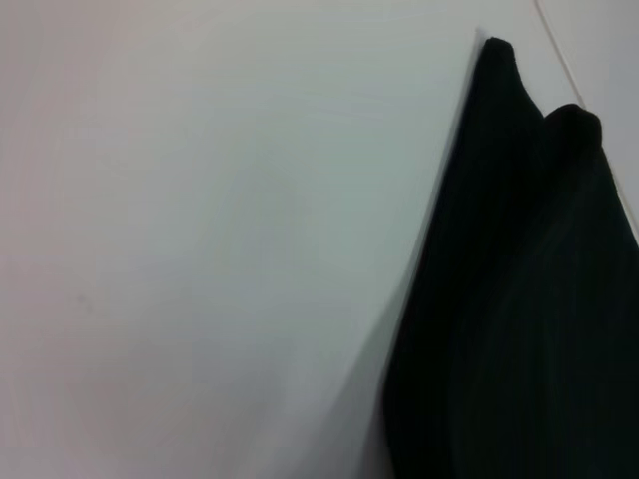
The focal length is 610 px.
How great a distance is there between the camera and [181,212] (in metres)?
0.141

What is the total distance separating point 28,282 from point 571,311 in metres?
0.219

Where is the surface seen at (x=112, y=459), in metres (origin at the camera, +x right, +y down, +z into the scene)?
(-0.041, 0.044, 0.124)

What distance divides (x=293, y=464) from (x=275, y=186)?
74mm

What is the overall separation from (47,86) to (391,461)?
14.4 cm

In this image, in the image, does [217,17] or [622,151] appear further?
[622,151]

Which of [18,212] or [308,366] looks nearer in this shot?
[18,212]

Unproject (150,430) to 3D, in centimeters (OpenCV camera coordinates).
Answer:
(-3.5, 4.0, 13.1)

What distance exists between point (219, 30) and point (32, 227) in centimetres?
7.0

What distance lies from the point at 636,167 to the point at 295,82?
328 mm

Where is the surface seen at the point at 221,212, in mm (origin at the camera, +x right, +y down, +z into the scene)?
(-23, -8, 150)

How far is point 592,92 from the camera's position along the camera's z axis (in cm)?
36.1

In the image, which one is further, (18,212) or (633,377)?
(633,377)

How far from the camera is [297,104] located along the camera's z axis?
17.4 centimetres

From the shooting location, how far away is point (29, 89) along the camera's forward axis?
0.118 m

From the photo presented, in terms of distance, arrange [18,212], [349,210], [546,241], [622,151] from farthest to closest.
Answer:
[622,151]
[546,241]
[349,210]
[18,212]

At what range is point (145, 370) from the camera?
0.131 m

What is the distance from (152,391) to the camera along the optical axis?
13.2cm

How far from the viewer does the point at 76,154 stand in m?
0.124

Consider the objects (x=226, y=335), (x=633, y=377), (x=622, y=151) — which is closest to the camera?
(x=226, y=335)

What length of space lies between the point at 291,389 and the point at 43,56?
99 millimetres

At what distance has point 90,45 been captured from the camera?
12.8cm

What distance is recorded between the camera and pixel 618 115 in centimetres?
39.4
